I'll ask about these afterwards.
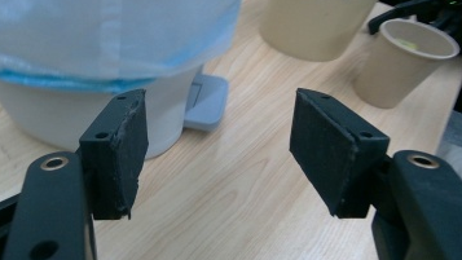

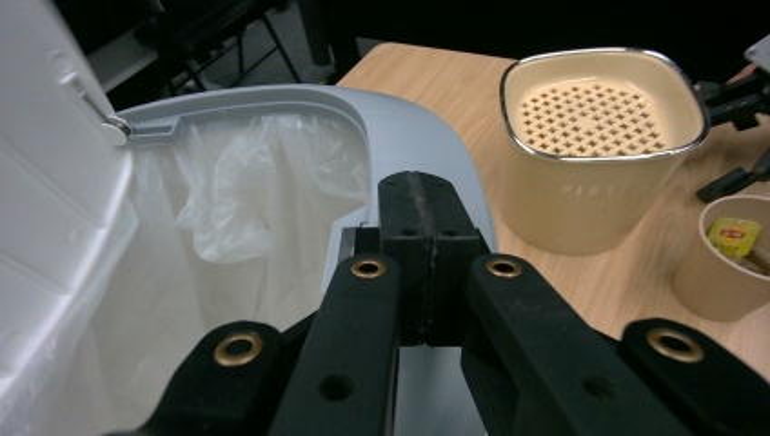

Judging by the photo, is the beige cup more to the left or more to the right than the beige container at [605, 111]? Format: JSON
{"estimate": "right"}
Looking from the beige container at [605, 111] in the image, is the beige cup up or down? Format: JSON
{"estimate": "down"}
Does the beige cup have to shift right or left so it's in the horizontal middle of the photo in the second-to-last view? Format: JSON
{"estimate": "left"}
